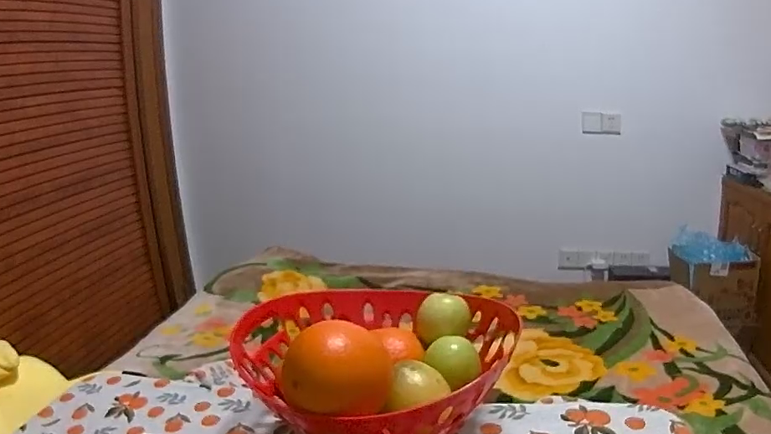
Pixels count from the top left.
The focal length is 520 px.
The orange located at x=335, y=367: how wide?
approximately 0.08 m
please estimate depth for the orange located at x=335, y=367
approximately 0.33 m
